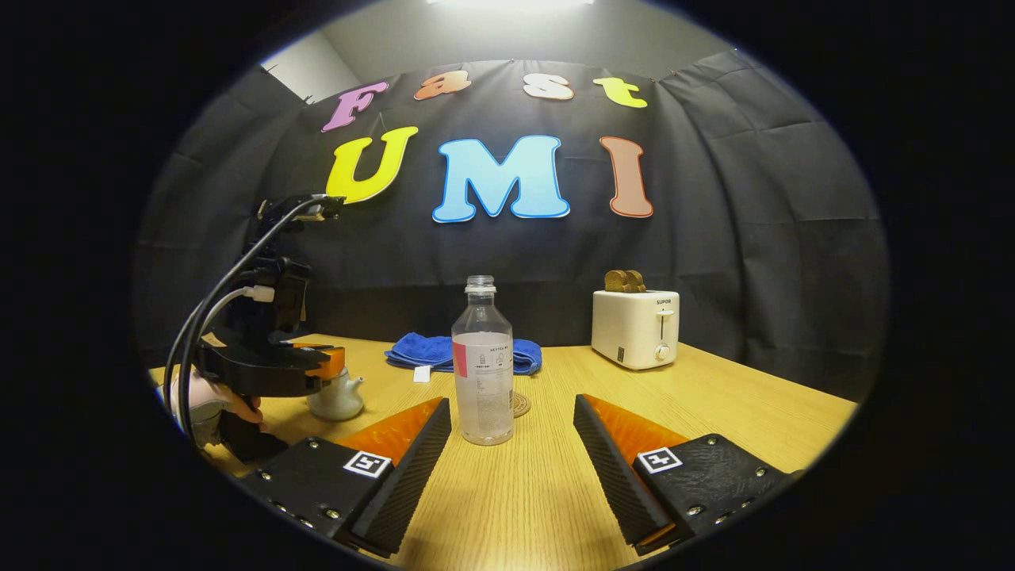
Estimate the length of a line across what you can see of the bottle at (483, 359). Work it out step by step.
Actual span ≈ 5.3 cm
Edge pixels: (453, 362), (512, 358)
Span in the image = √((512 − 453)² + (362 − 358)²) = 59 px
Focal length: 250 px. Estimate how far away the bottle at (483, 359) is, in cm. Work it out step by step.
Depth = focal length × actual span / span in the image = 250 × 5.3 / 59 = 22.5 cm
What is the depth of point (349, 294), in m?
0.61
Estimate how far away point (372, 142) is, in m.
0.58
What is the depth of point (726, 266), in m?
0.58
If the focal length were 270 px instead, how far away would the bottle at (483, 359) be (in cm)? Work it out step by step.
Depth = focal length × actual span / span in the image = 270 × 5.3 / 59 = 24.3 cm
